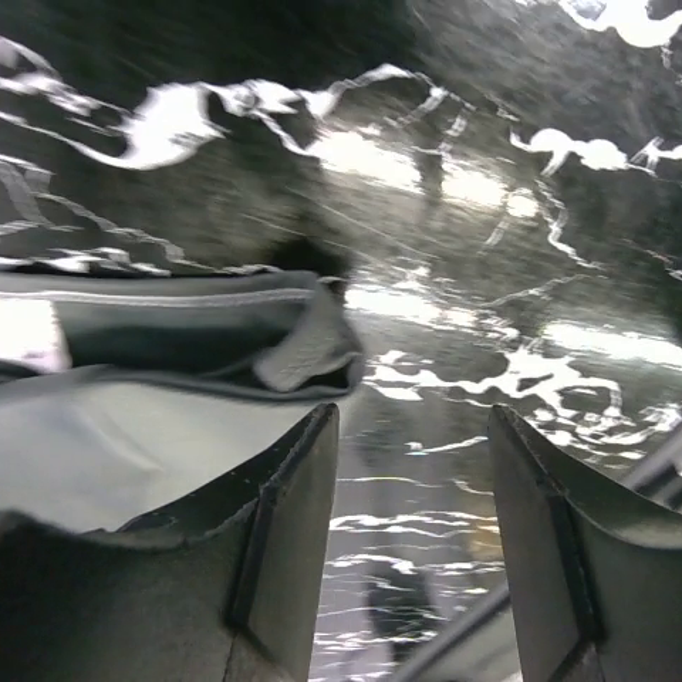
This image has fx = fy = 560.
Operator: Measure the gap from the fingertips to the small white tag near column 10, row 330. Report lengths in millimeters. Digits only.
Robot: 134
